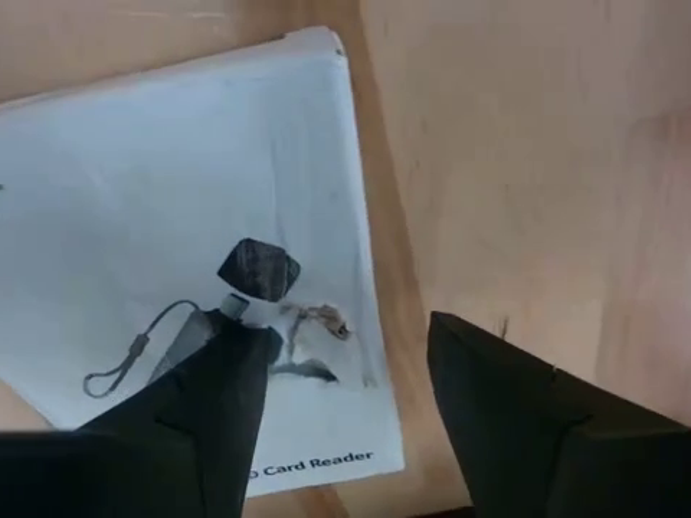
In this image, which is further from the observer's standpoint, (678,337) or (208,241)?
(678,337)

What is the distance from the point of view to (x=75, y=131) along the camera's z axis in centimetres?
6.7

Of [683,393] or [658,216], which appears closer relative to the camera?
[658,216]

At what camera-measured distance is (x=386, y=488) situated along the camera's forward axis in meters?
0.155

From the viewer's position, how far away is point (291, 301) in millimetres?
92

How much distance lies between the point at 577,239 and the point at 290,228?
0.059 metres

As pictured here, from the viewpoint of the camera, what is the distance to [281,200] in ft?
0.255

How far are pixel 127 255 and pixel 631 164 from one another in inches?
3.65

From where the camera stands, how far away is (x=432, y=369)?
10.5cm

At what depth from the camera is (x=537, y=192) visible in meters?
0.091

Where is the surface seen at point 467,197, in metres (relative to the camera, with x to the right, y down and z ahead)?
(0.022, -0.011, 0.090)

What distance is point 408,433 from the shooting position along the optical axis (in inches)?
5.36

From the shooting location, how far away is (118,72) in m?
0.069

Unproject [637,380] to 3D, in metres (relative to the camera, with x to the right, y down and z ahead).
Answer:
(0.077, 0.032, 0.130)

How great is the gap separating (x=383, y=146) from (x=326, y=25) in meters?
0.022

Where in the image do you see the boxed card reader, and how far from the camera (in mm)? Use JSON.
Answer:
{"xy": [128, 246], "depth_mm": 79}

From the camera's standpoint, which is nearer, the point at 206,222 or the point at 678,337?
the point at 206,222

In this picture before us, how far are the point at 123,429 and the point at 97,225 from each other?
0.119 ft
